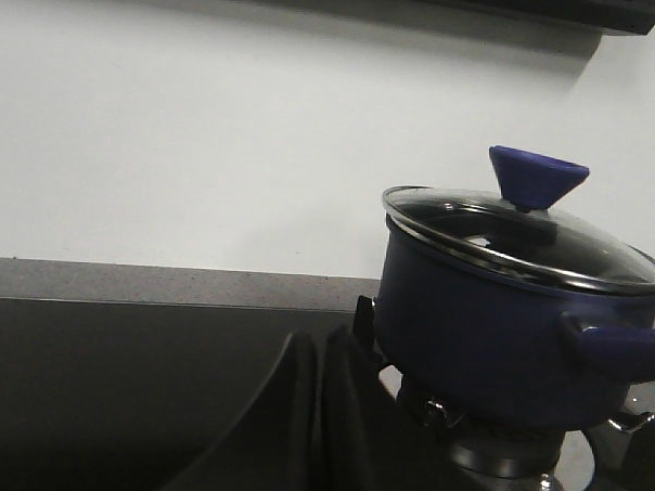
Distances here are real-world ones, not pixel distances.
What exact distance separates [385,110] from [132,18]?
26.1 cm

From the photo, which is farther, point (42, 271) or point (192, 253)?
point (192, 253)

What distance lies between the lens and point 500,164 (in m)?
0.309

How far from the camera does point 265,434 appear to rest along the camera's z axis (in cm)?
7.0

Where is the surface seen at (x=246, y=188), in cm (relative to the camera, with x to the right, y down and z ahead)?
(-8.6, -6.1, 56.0)

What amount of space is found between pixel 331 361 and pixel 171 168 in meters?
0.475

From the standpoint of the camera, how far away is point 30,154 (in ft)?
1.652

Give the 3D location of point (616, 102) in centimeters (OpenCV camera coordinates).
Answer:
(33.1, -16.4, 60.8)

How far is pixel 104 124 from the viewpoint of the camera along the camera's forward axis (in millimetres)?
507

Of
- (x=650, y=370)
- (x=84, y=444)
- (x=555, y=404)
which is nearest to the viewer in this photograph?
(x=650, y=370)

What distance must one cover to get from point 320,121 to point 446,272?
1.027ft

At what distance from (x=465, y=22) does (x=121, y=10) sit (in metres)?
0.338

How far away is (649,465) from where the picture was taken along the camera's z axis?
366 millimetres

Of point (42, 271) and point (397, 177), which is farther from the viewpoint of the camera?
point (397, 177)

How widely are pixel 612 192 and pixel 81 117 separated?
0.602 meters

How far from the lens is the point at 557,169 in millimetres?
289

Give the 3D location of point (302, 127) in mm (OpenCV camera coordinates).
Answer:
(-27, -123, 548)

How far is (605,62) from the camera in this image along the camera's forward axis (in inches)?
23.17

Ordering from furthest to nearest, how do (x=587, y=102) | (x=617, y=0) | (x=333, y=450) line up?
(x=587, y=102) > (x=617, y=0) > (x=333, y=450)

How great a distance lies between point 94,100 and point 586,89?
52.1 cm

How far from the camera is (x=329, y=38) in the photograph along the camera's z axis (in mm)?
522

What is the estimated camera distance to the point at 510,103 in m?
0.585

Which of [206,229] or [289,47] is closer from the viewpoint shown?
[289,47]
